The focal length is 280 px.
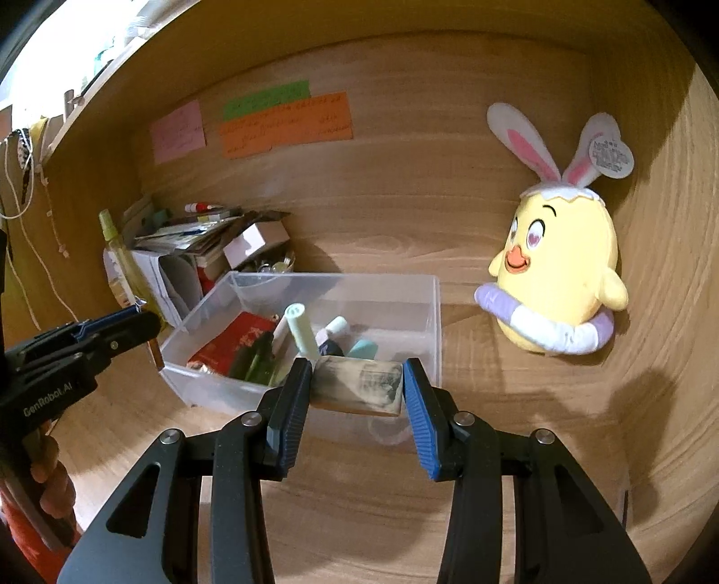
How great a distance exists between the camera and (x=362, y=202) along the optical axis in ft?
1.18

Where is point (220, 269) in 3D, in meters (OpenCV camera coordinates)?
(-0.200, -0.042, 0.380)

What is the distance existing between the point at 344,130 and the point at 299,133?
6.3 centimetres

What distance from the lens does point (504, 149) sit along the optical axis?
264 mm

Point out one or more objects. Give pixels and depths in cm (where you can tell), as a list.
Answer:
- red packet (236, 344)
- pale green tube (302, 335): 20.5 cm

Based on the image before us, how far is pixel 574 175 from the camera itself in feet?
0.64

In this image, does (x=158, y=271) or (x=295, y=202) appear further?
(x=295, y=202)

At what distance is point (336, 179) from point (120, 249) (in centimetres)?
33.5

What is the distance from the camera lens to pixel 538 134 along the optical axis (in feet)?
0.70

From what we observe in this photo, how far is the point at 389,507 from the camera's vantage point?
0.17 meters

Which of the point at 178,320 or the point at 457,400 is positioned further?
the point at 178,320

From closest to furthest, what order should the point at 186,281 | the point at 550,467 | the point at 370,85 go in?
the point at 550,467
the point at 370,85
the point at 186,281

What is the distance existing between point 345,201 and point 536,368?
1.039ft

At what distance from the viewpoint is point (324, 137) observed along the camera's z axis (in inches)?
12.44

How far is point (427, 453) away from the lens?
0.07 metres

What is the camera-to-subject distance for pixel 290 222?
40.3 centimetres

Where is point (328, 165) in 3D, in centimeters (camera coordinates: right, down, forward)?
(-3.4, -17.6, 33.8)

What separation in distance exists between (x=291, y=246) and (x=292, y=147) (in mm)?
156
